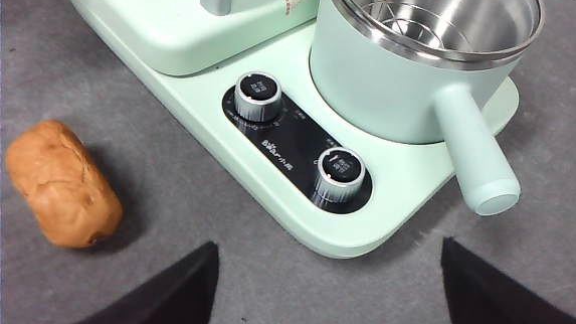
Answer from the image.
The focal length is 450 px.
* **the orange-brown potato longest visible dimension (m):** 0.091
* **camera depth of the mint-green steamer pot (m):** 0.298
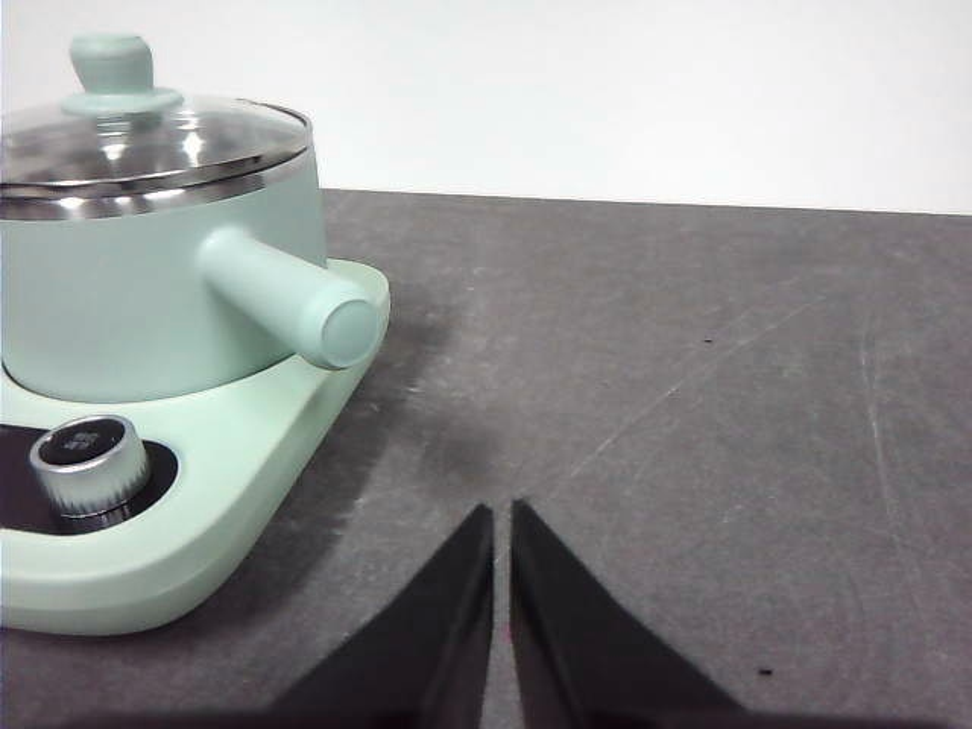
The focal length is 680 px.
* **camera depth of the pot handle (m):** 0.232
